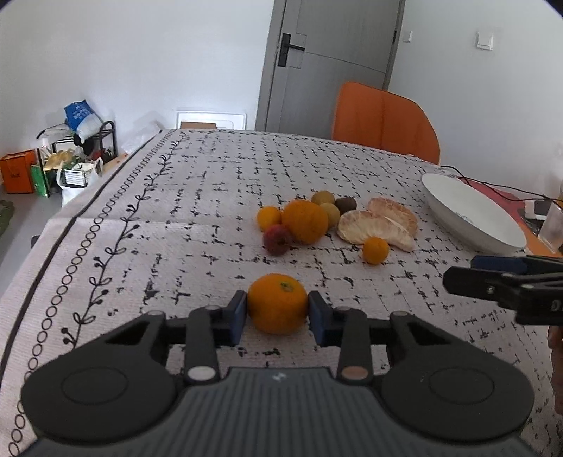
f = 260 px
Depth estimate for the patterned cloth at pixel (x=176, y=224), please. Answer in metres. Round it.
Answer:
around 0.22 m
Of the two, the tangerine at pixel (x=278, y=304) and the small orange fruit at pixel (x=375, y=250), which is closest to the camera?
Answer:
the tangerine
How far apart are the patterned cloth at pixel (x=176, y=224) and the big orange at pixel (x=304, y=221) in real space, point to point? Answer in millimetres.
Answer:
around 114 mm
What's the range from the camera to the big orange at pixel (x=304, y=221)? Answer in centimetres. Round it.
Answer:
around 22 cm
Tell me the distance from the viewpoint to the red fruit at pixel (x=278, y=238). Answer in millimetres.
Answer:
around 211 mm
